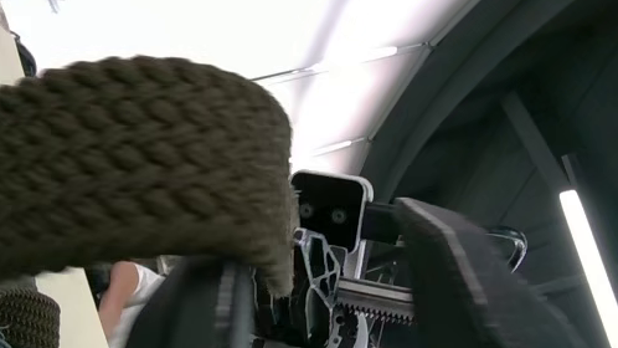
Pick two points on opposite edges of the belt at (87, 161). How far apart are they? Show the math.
Real span ≈ 3.2 cm
Edge pixels: (82, 63), (94, 262)
Span in the image = sqrt((94 - 82)^2 + (262 - 63)^2) = 199 px
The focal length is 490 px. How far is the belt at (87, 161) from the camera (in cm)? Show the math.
Depth = focal length * real span / span in the image = 490 * 3.2 / 199 = 7.9 cm
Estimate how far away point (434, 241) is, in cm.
7.8
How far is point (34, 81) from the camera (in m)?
0.080
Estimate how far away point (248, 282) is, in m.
0.075
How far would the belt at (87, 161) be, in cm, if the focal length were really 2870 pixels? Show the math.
Depth = focal length * real span / span in the image = 2870 * 3.2 / 199 = 46.2 cm
